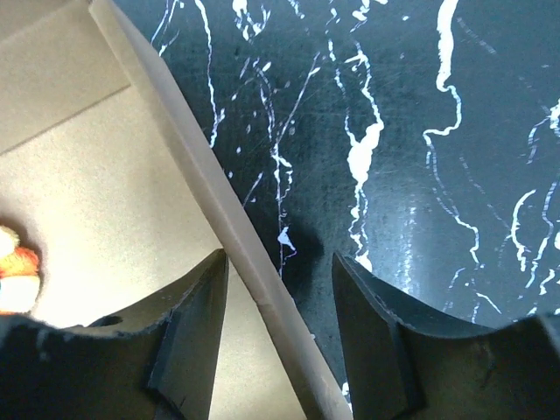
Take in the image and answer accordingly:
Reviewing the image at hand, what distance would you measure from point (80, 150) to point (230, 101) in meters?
0.070

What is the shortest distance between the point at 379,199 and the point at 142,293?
0.120 meters

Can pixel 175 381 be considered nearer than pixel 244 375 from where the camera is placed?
Yes

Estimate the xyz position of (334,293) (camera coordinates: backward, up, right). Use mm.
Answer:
(-151, -35, 22)

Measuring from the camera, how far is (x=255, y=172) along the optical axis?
0.156 m

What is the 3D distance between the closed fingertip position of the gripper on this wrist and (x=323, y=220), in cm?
2.8

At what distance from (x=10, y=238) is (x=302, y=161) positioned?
13.3 centimetres

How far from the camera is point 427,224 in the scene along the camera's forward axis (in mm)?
164

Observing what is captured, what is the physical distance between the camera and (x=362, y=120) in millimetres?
156

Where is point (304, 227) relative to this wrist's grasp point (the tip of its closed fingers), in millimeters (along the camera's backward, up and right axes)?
(-11, 13, 11)

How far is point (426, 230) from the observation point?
0.539ft

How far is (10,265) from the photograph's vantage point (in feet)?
0.491

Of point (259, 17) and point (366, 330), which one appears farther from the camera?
point (259, 17)

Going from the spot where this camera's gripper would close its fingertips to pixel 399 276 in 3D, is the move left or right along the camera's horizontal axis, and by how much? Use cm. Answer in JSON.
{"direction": "right", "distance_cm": 5.8}

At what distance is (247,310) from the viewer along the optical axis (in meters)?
0.164

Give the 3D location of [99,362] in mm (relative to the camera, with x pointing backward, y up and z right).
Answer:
(-48, -21, -26)

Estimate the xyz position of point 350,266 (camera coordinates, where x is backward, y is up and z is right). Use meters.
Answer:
(-0.122, -0.019, 0.024)

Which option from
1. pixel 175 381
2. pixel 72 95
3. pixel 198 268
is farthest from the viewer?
pixel 72 95

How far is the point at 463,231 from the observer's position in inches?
6.51

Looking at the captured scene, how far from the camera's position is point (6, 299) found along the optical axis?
0.489 feet

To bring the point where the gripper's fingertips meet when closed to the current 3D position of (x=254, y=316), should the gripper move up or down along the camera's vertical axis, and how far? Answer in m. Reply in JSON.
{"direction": "down", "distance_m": 0.030}

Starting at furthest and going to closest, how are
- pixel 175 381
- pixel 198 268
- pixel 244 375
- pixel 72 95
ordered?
pixel 244 375, pixel 72 95, pixel 198 268, pixel 175 381

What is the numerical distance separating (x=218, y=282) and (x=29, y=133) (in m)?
0.109

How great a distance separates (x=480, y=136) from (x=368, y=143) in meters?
0.054

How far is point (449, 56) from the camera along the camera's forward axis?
0.154m

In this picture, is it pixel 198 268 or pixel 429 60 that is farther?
pixel 429 60

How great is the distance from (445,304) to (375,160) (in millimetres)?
81
